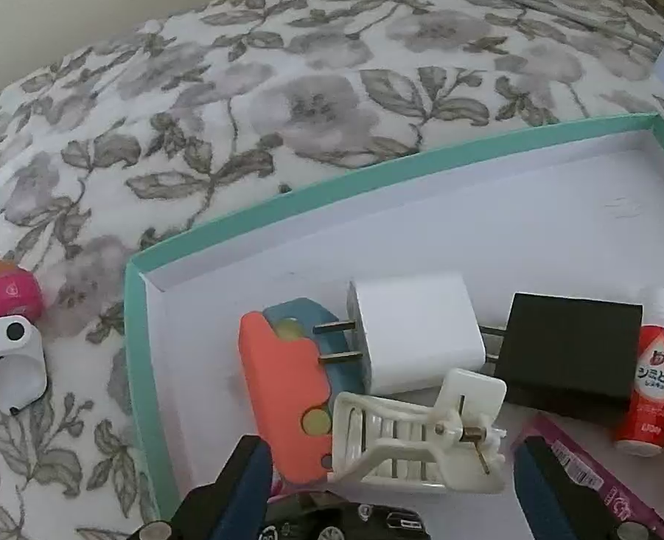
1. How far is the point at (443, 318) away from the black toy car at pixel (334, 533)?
roughly 8.4 cm
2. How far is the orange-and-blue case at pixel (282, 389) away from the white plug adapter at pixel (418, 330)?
roughly 5.3 cm
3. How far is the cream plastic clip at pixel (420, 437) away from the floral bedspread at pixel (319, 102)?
roughly 20.7 cm
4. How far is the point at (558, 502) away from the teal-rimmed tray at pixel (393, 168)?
roughly 15.4 cm
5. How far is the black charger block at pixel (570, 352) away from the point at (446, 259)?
roughly 7.5 cm
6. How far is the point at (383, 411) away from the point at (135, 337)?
roughly 11.1 cm
